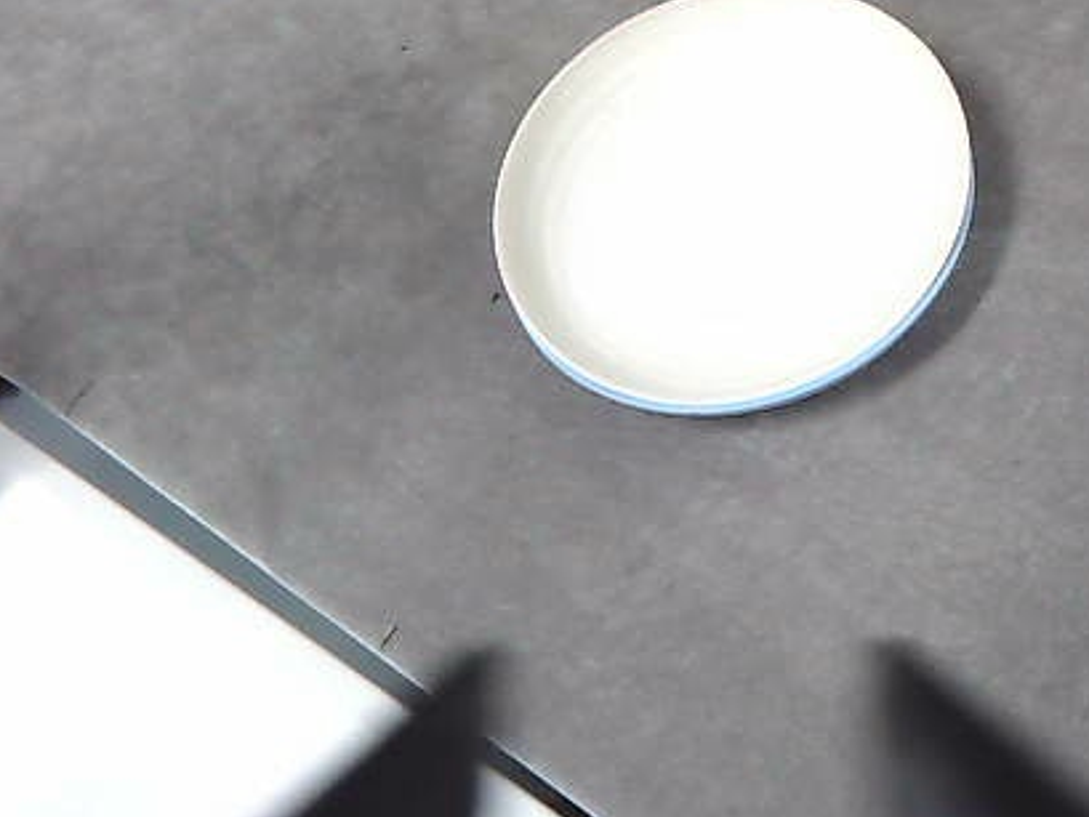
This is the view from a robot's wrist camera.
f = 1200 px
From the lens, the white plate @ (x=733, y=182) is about 523 mm away.
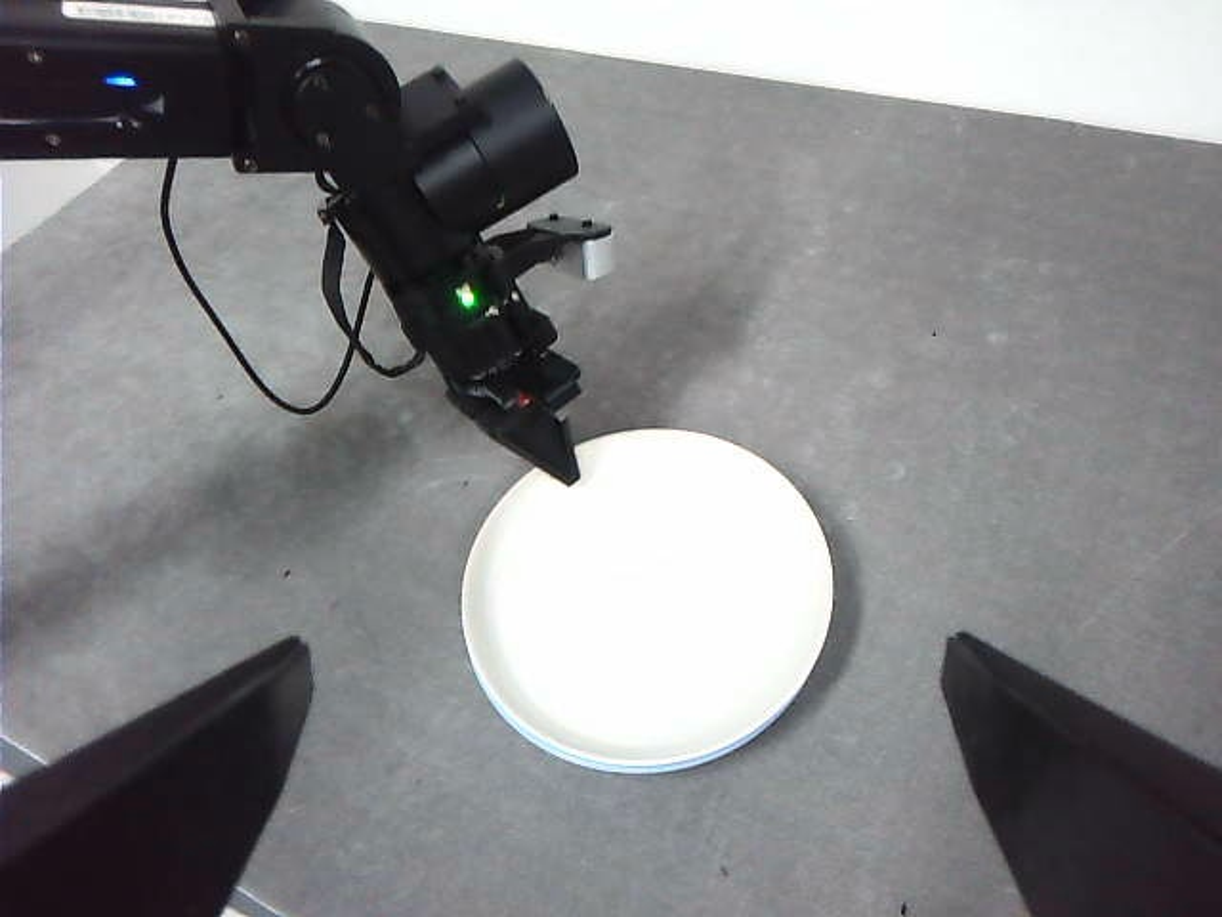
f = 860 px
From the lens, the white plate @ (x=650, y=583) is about 502 mm away.
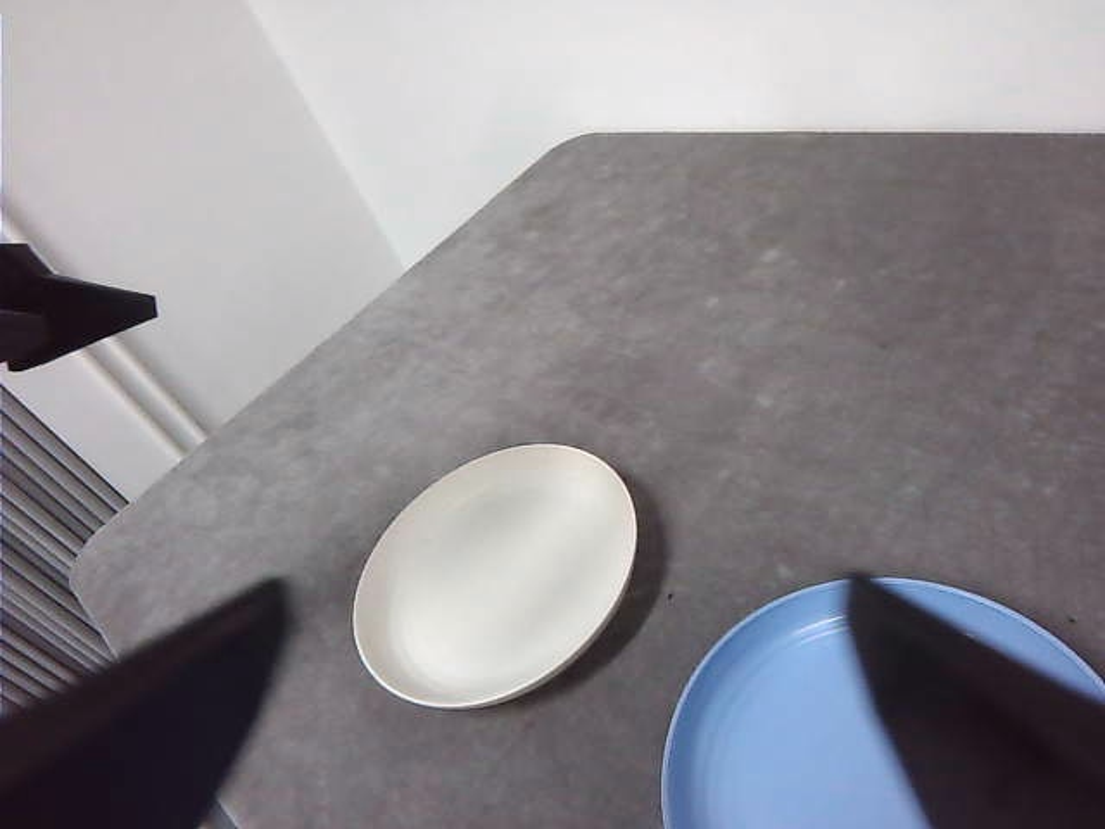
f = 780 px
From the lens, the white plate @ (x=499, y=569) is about 530 mm away.
